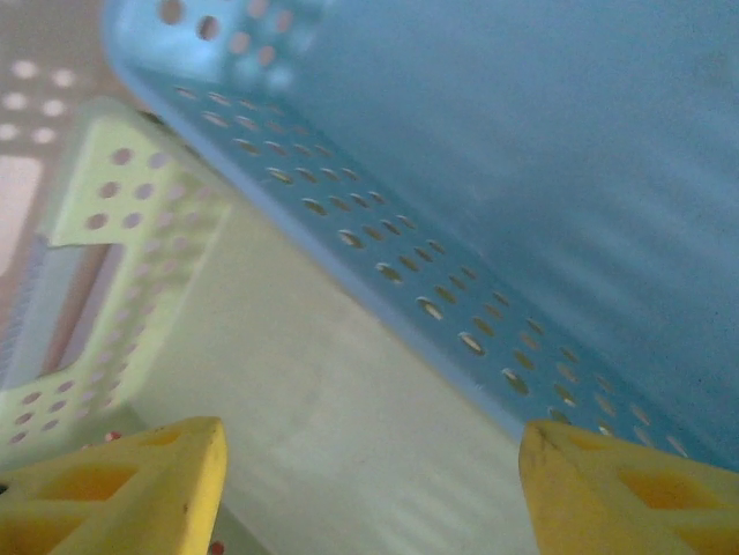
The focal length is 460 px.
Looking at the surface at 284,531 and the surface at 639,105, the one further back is the surface at 284,531.
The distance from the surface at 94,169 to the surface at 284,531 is 21.0 cm.
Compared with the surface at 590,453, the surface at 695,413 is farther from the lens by 9.1 cm.
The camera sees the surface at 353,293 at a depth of 12.0 cm.
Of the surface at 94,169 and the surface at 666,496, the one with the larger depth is the surface at 94,169.
